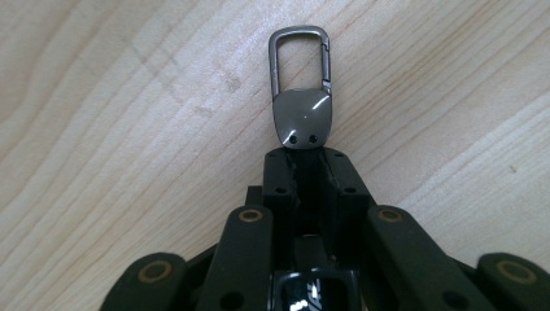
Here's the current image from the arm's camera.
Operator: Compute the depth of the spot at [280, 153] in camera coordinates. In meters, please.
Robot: Around 0.093 meters
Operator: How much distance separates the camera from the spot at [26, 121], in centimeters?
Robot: Around 11.5 centimeters
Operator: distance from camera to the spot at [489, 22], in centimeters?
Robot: Around 10.0 centimeters
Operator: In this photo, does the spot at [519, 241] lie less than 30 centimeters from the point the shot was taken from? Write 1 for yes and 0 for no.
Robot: 1
